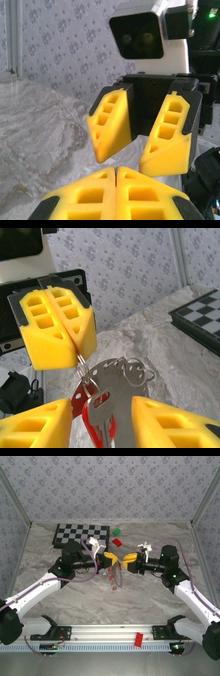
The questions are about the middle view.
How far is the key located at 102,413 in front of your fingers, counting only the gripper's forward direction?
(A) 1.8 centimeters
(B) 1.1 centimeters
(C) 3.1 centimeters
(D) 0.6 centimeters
(C) 3.1 centimeters

